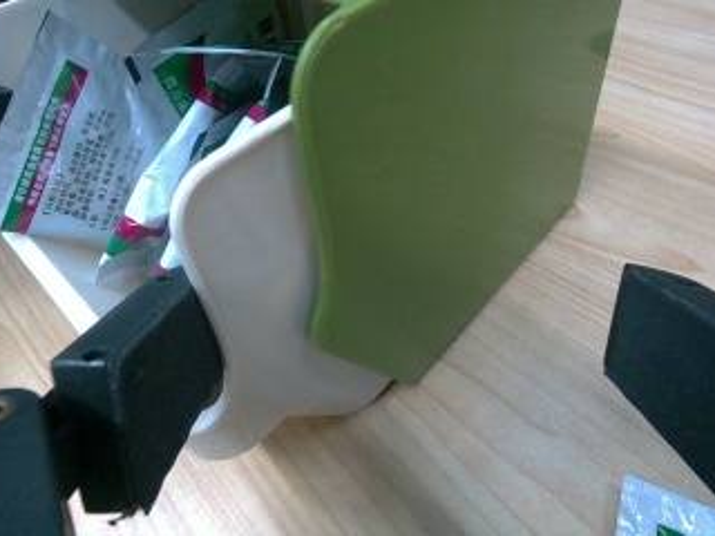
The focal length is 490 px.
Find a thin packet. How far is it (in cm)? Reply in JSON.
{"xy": [81, 137], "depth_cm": 16.1}
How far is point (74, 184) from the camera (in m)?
0.163
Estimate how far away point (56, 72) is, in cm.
15.3
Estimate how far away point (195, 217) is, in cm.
7.3
